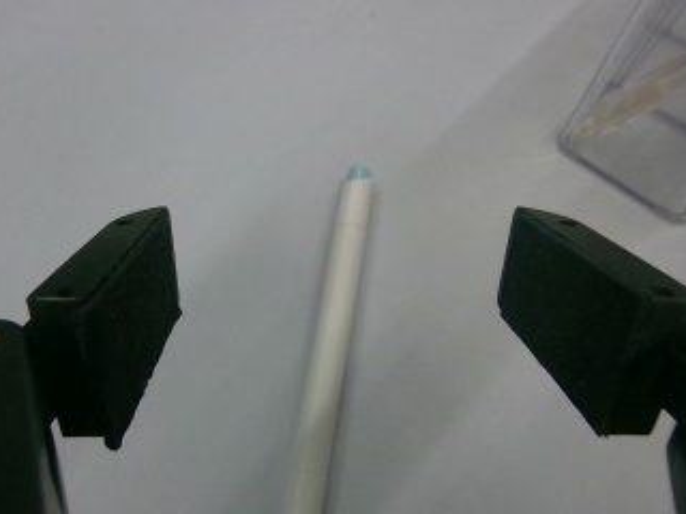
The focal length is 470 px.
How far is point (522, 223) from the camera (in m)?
0.102
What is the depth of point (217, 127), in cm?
22.5
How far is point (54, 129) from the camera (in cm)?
23.7
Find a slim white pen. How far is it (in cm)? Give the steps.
Pixel: (314, 442)
Edge pixels: (314, 338), (348, 344)
Size in the image = √((348 - 314)² + (344 - 338)²) = 35 px
True size ≈ 1.3 cm
Distance = focal length × true size / size in the image = 470 × 1.3 / 35 = 17.5 cm
